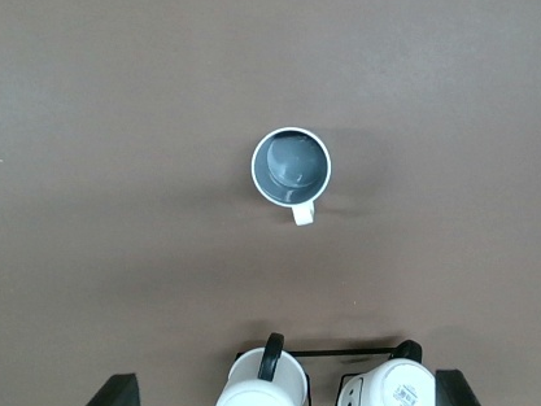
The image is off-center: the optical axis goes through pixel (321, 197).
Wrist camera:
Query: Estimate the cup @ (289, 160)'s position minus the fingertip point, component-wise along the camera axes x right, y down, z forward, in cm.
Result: (-2.6, -10.5, 43.6)
